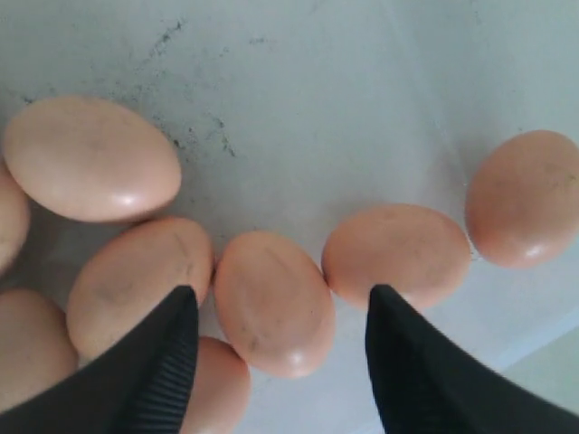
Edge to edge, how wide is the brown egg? approx. 44 mm
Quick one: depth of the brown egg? approx. 157 mm
